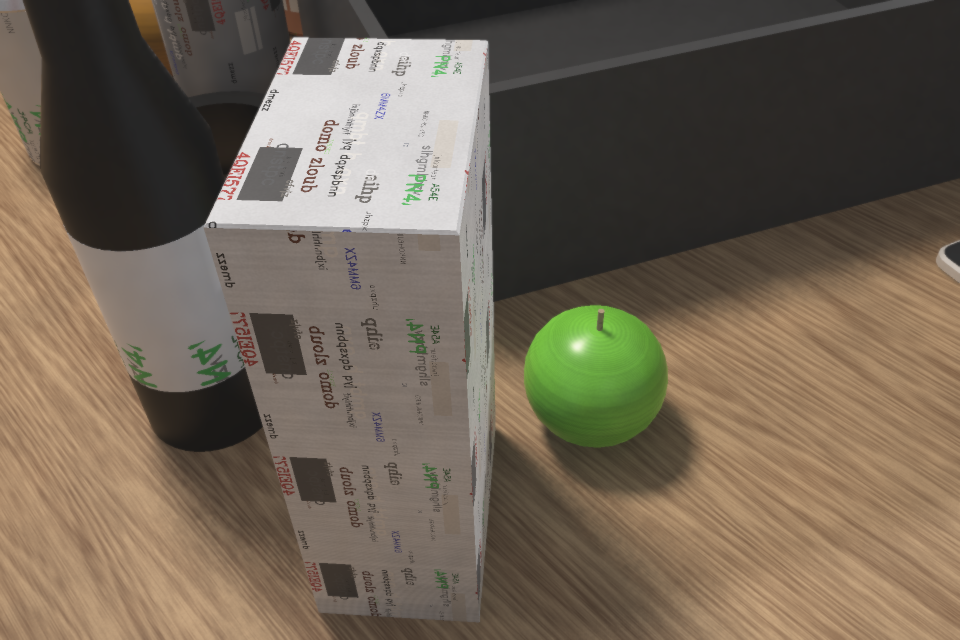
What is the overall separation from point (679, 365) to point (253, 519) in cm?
20.5

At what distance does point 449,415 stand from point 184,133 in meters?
0.142

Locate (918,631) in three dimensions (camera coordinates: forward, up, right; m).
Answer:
(0.334, -0.114, 0.161)

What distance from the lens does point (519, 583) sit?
35.2 centimetres

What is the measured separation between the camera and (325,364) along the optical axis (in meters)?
0.246

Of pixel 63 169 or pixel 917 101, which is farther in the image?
pixel 917 101

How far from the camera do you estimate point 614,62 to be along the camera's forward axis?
1.308 ft

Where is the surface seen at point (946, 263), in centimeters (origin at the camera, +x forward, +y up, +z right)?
(46.9, 2.9, 24.0)

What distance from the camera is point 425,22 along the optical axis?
26.45 inches

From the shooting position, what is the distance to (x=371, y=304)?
0.229m

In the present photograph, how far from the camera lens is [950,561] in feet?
1.162

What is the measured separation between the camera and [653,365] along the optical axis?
0.369m

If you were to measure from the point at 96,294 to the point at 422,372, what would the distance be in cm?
16.8

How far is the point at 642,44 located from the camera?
65.1cm

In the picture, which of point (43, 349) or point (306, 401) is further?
point (43, 349)

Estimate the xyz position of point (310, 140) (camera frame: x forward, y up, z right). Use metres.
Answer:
(0.240, 0.047, -0.045)

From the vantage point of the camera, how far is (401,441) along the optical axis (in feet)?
0.876

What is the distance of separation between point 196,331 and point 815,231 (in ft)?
1.093

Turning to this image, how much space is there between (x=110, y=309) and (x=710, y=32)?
485mm

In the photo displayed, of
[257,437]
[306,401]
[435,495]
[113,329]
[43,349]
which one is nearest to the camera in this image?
[306,401]

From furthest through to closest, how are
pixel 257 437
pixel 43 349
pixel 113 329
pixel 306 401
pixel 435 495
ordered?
pixel 43 349 → pixel 257 437 → pixel 113 329 → pixel 435 495 → pixel 306 401

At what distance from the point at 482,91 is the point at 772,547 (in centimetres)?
21.7

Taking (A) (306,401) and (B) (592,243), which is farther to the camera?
(B) (592,243)
